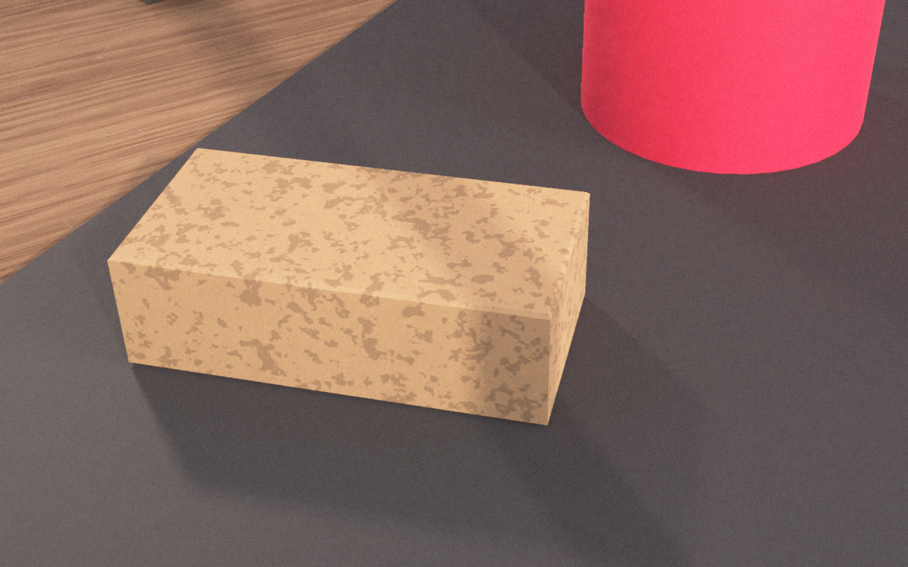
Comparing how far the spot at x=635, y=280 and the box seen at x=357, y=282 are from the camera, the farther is the spot at x=635, y=280.
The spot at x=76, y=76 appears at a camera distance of 41.0 centimeters.
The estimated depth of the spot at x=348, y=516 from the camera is 24.9 centimeters.
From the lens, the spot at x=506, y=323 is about 25.5 centimeters away.
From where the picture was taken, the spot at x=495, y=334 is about 25.7 centimeters away.
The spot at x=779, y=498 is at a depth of 25.0 centimeters.
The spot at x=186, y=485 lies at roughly 25.7 centimeters from the camera.
